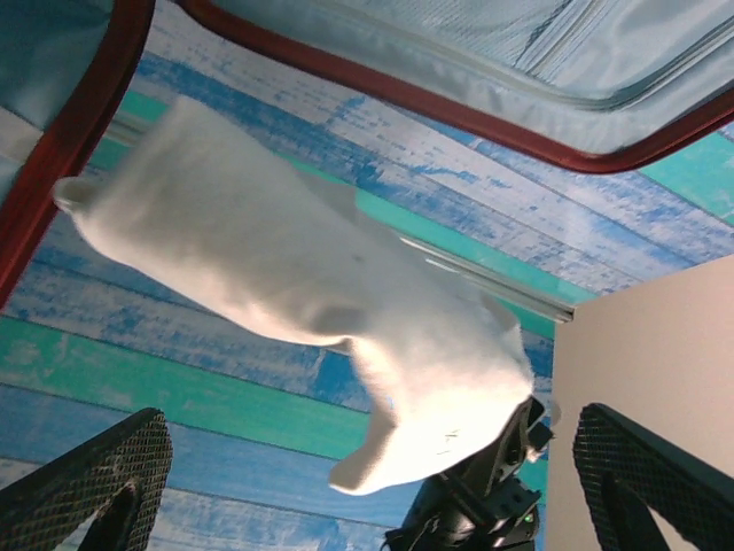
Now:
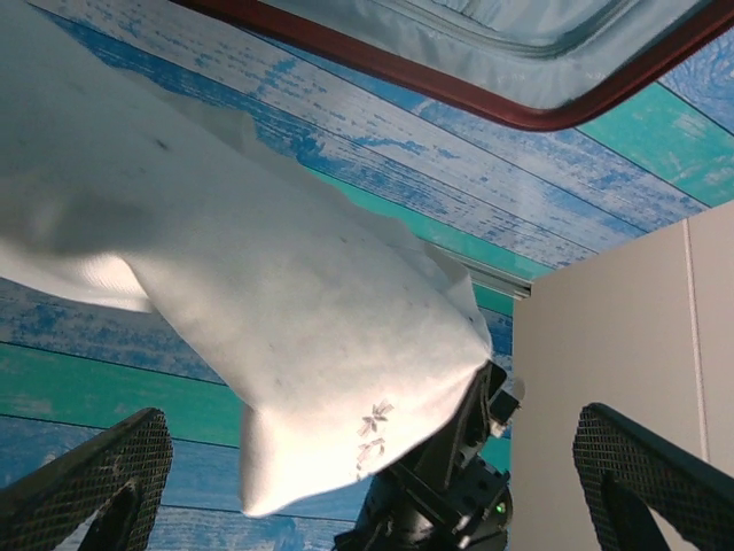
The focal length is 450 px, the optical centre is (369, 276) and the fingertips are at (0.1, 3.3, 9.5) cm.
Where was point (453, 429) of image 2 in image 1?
[496, 449]
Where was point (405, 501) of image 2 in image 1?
[450, 503]
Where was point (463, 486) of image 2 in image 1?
[501, 496]
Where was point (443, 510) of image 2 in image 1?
[482, 513]
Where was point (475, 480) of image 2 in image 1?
[511, 493]
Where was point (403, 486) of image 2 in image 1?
[450, 489]
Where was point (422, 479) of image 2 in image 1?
[467, 485]
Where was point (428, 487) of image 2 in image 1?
[472, 492]
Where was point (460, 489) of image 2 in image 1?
[498, 498]
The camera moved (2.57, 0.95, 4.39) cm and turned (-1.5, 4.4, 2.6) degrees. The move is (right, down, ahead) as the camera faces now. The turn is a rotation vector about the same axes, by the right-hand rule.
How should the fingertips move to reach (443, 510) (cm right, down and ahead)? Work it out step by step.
Match in image 1: (482, 513)
Lens distortion: too large to triangulate
Depth by eye ≈ 26.4 cm
Right of the camera ≈ 4.4 cm
Down from the camera ≈ 13.9 cm
From the fingertips = (right, down, depth) - fingertips = (4.4, 13.9, 26.4) - (0.1, 3.3, 9.5) = (4.3, 10.6, 16.9) cm
Between the fingers? no
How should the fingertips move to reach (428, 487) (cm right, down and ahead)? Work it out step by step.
Match in image 1: (472, 492)
Lens distortion: too large to triangulate
Depth by eye ≈ 26.8 cm
Right of the camera ≈ 3.6 cm
Down from the camera ≈ 12.7 cm
From the fingertips = (right, down, depth) - fingertips = (3.6, 12.7, 26.8) - (0.1, 3.3, 9.5) = (3.5, 9.4, 17.3) cm
Between the fingers? no
